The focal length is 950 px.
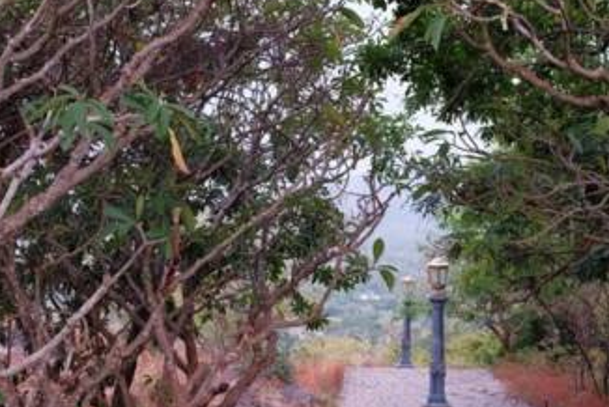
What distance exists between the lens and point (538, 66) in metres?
5.81

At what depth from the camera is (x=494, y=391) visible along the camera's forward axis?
15976 mm

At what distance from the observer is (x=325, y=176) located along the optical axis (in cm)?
585

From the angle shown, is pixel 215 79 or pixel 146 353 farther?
pixel 146 353

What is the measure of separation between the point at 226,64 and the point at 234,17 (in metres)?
0.28

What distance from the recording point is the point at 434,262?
45.1ft

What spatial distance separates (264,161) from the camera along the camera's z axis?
5871 mm

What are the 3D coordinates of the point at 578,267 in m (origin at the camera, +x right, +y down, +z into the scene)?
(2.33, 0.55, 8.08)

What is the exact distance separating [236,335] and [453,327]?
17892 millimetres

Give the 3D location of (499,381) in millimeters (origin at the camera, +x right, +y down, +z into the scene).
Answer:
(3517, 3213, 17097)

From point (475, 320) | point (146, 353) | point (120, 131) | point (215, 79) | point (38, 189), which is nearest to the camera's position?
point (120, 131)

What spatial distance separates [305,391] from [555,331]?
419 cm

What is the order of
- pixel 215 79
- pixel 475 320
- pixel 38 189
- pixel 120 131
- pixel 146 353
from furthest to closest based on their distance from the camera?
1. pixel 475 320
2. pixel 146 353
3. pixel 215 79
4. pixel 38 189
5. pixel 120 131

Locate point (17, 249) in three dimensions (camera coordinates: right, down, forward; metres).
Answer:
(-1.52, 0.24, 5.07)

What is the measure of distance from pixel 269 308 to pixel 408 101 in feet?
5.95

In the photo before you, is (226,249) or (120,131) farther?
(226,249)

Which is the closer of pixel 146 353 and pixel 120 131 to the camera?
pixel 120 131

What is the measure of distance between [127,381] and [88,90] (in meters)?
2.20

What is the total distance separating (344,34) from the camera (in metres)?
6.00

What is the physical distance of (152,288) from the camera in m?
5.05

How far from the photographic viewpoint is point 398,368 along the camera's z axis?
19786 mm

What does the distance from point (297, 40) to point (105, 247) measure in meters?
1.73

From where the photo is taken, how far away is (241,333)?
18.2 feet
